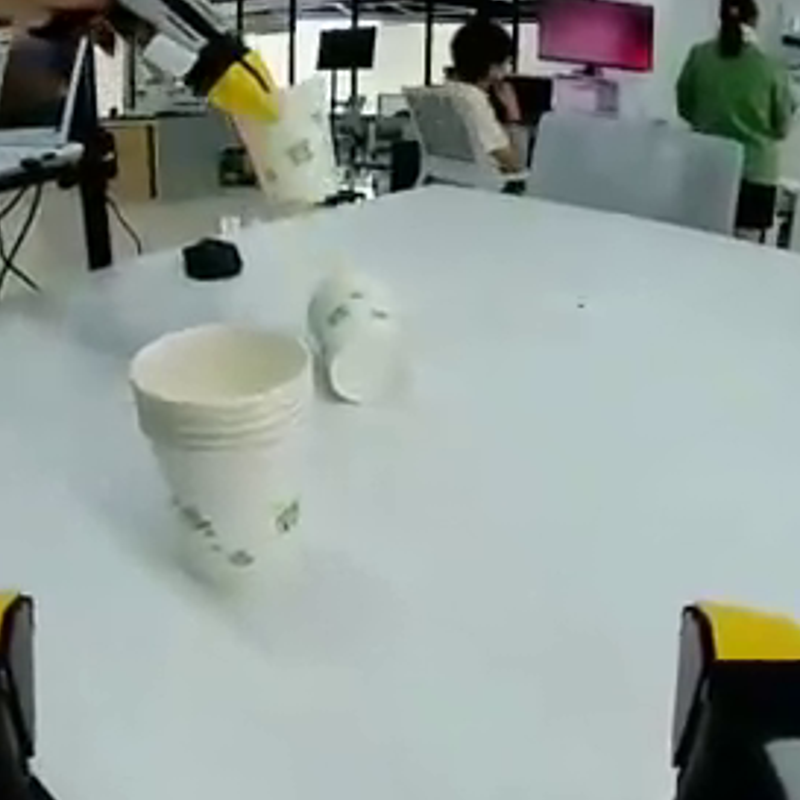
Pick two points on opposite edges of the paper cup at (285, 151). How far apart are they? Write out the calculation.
Real span: about 6.1 cm
Edges: (252, 165), (333, 133)
Span in the image = sqrt((333 - 252)^2 + (165 - 133)^2) = 87 px
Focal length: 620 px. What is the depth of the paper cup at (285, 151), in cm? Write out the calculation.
Depth = focal length * real span / span in the image = 620 * 6.1 / 87 = 43.5 cm
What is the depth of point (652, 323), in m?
0.579
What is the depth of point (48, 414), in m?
0.396
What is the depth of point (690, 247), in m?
0.897
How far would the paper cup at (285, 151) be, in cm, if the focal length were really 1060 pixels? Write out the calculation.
Depth = focal length * real span / span in the image = 1060 * 6.1 / 87 = 74.3 cm
